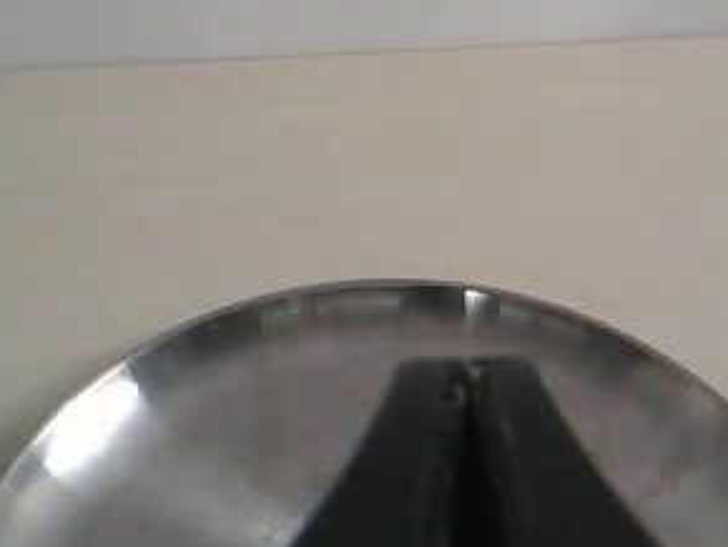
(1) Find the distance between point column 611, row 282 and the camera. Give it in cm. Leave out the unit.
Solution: 51.0
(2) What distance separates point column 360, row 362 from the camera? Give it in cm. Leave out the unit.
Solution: 45.6
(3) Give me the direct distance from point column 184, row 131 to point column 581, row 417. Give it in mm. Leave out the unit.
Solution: 246
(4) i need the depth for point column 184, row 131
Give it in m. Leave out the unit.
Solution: 0.585
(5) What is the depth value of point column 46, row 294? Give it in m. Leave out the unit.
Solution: 0.491
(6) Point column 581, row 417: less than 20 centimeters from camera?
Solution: Nope
